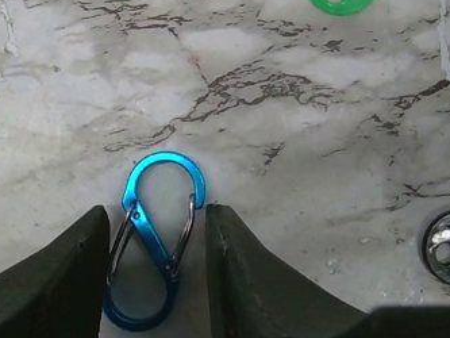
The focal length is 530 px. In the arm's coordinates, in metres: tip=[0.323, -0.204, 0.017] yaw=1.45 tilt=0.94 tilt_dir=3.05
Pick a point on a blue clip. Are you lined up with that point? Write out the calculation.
Blue clip: pixel (138, 222)
Where the gripper would land, going straight down: (158, 216)
Gap right in the image ≈ -0.006 m
Gap up in the image ≈ -0.001 m
Image right, in the arm's axes = (cos(yaw), sin(yaw)) = (cos(1.45), sin(1.45)) = (0.121, 0.993)
Image up, in the arm's axes = (-sin(yaw), cos(yaw)) = (-0.993, 0.121)
Move = gap right · image right + gap up · image up = -0.006 · (0.121, 0.993) + (-0.001) · (-0.993, 0.121) = (0.000, -0.006) m
New position = tip + move = (0.323, -0.204) + (0.000, -0.006) = (0.323, -0.210) m
Length of the move = √(0.000² + (-0.006)²) = 0.006 m
Lined up (within 0.02 m)? 0.006 < 0.02, so yes
